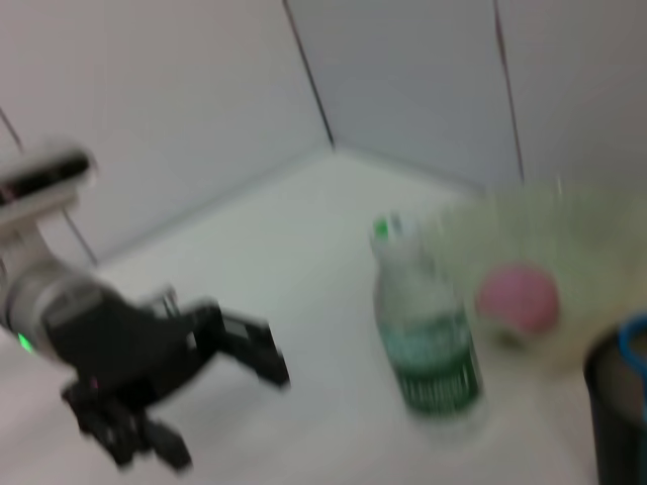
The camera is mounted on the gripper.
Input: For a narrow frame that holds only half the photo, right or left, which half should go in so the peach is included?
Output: right
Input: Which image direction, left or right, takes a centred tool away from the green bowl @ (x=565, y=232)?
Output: left
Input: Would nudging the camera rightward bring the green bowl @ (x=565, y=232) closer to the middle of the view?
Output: yes
